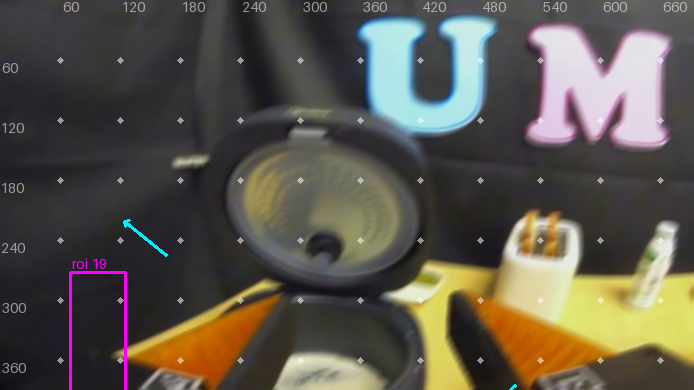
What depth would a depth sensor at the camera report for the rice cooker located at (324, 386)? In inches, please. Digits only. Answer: 15.8
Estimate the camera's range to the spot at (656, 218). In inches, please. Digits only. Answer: 25.2
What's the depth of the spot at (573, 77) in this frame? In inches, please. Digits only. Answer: 25.7
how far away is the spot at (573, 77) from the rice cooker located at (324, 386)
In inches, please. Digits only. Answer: 32.1
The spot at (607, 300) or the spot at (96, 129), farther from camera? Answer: spot at (96, 129)
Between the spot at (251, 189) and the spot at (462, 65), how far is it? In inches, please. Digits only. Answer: 24.2
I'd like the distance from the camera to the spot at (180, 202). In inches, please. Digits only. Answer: 39.6
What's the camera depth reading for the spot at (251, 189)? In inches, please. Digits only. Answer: 15.0
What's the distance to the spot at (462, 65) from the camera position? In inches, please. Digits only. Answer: 29.3
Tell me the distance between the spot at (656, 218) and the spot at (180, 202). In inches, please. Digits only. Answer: 50.7
